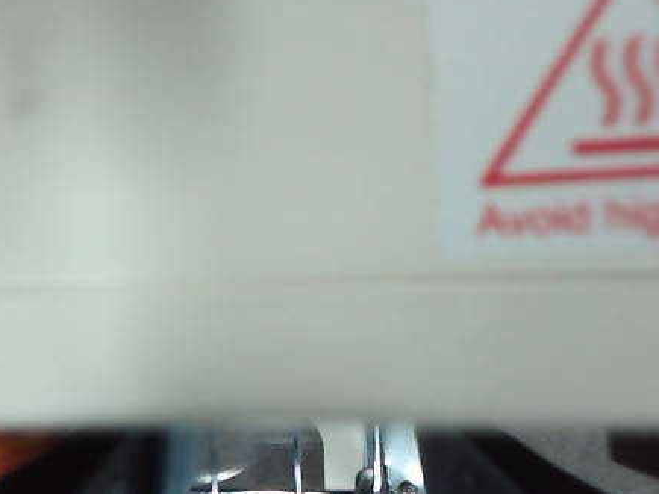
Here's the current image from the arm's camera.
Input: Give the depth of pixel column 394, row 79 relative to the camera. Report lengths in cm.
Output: 5.5
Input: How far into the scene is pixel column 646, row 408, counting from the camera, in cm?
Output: 5.5
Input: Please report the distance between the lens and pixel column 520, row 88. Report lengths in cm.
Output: 5.4
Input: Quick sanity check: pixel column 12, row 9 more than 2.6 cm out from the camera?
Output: yes
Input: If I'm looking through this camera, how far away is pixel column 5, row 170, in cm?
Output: 5.8
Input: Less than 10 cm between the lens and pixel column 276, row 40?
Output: yes
